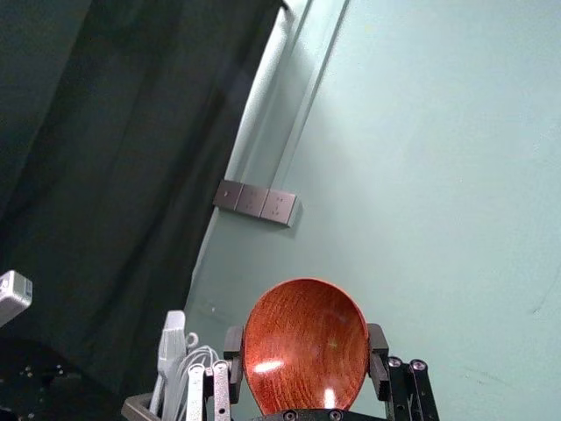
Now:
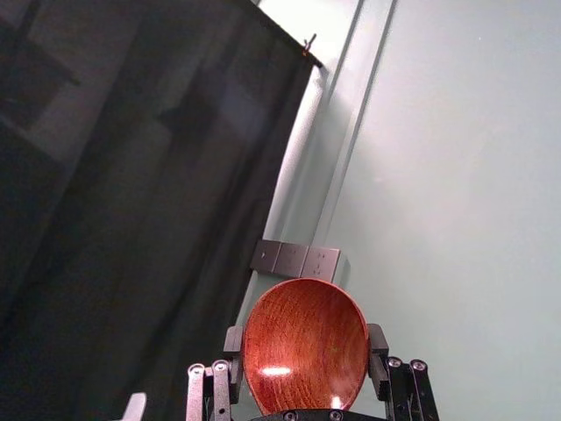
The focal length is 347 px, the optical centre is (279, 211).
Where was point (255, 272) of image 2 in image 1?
[217, 208]
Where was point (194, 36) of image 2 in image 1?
out of view
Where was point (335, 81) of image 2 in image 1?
[299, 29]
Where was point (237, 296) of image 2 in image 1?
[200, 229]
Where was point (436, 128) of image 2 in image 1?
[386, 96]
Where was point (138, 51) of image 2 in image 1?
out of view
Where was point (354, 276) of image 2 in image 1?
[306, 219]
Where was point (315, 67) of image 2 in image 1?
[281, 8]
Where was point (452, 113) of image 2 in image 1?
[401, 85]
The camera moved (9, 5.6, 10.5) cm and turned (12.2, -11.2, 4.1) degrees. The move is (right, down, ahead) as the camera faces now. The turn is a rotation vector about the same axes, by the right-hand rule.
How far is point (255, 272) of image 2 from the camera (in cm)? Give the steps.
Match in image 1: (217, 208)
Lens distortion: small
Corrected for the turn = (217, 208) rotated by (-12.2, 11.2, -4.1) degrees = (288, 285)
Parallax in x = 288 - 255 = 33 px
Pixels from centre = 288 - 279 = 9 px
Depth = (focal length · move right - pixels from centre · move ahead) / parallax = (347 · 9 - 9 · 10.5) / 33 = (3123 - 94.5) / 33 = 3028.5 / 33 = 91.8 cm
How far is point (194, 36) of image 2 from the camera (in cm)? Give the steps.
Match in image 1: out of view, so can't triangulate
Estimated depth ≈ 91.7 cm
